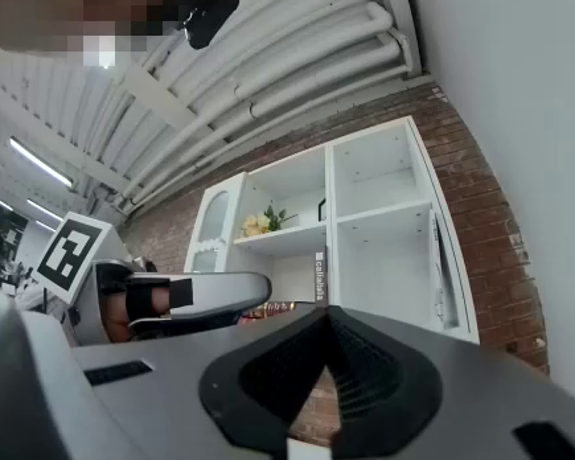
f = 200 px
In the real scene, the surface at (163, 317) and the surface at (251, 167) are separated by 149 cm, point to point.
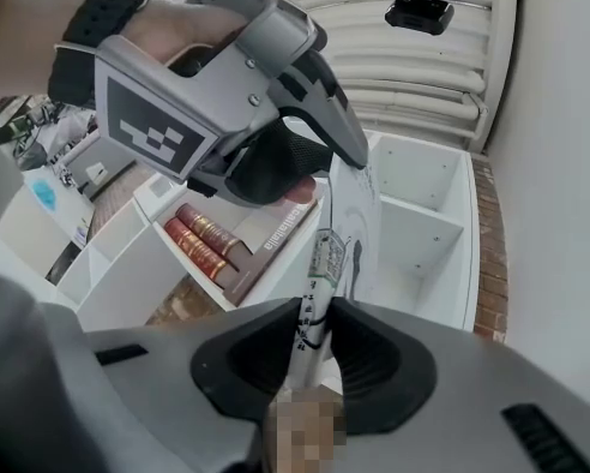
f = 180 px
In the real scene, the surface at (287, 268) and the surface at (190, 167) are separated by 23 cm, point to point.
